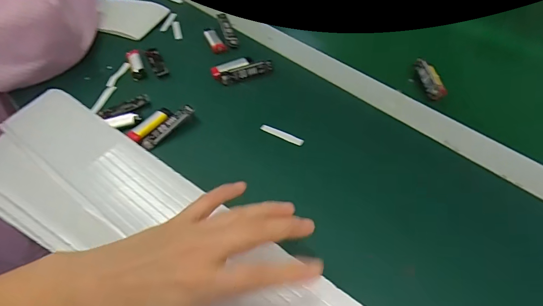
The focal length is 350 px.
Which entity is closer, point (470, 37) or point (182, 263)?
point (182, 263)

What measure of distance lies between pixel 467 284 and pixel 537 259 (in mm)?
62

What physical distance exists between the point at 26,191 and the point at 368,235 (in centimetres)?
36.0

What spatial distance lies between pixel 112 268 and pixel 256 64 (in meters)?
0.297

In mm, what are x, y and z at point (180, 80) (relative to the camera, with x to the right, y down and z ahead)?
(-117, -94, 454)

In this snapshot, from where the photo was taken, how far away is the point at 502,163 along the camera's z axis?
341mm

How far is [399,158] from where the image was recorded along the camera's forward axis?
39.5cm

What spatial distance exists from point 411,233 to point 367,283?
0.233ft

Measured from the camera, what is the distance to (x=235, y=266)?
22.0 centimetres

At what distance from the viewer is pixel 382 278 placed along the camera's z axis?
37.2 centimetres

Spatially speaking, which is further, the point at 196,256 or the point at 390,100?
the point at 390,100

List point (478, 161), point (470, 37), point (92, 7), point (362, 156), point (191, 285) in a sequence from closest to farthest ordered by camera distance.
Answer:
point (191, 285), point (478, 161), point (362, 156), point (92, 7), point (470, 37)

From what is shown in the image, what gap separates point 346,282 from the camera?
0.384m

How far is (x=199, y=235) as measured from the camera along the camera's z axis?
0.235 metres

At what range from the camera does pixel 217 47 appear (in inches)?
19.10

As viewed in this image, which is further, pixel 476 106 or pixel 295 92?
pixel 476 106

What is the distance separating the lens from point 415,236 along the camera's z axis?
14.59 inches

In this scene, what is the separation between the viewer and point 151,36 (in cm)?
52.1

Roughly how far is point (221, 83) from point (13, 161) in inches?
9.54

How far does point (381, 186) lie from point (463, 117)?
567 mm

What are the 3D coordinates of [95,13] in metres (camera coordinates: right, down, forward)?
(-0.269, -0.213, 0.537)

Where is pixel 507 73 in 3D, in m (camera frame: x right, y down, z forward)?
(0.501, -0.169, 0.746)

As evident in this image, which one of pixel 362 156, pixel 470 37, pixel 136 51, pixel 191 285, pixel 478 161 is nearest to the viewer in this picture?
pixel 191 285
